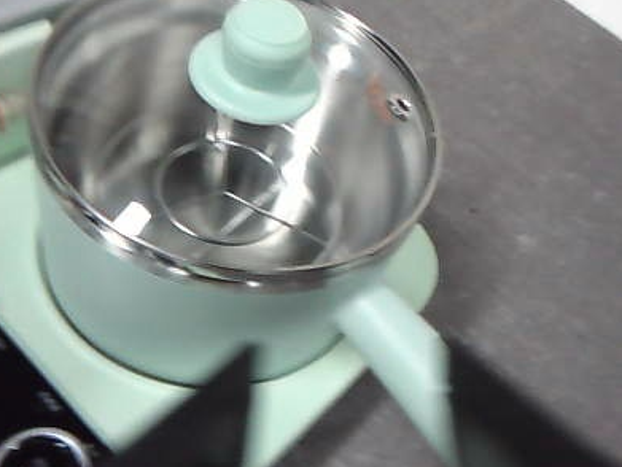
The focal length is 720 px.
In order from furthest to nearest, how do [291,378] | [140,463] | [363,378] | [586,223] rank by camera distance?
1. [586,223]
2. [363,378]
3. [291,378]
4. [140,463]

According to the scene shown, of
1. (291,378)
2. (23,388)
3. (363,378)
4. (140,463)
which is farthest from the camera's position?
(363,378)

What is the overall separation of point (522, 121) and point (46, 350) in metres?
0.389

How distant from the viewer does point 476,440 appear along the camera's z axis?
0.096 m

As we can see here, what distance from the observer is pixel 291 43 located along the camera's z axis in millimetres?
244

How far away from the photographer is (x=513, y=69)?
22.82 inches

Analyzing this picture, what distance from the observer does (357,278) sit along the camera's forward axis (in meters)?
0.259

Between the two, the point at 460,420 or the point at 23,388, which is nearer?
the point at 460,420

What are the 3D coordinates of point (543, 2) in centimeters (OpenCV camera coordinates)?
(21.7, -21.6, 65.0)

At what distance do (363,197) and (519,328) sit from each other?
0.586 feet

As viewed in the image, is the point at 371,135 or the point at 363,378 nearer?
the point at 371,135

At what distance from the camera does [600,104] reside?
583 millimetres

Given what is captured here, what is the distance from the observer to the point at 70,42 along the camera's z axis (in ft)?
0.921

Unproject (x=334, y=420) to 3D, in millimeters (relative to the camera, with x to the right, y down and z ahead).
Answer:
(12, 95, 370)

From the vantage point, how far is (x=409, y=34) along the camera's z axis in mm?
573

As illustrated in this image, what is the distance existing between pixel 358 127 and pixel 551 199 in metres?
0.245

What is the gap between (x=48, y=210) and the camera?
0.259m

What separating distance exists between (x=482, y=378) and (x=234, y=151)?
0.692 feet

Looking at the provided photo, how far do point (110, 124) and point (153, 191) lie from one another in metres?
0.034

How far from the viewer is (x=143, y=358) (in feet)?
0.951

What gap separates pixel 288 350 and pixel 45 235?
104mm

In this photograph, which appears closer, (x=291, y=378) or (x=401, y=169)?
(x=401, y=169)

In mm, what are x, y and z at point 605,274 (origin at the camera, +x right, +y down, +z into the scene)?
(197, 27, 474)
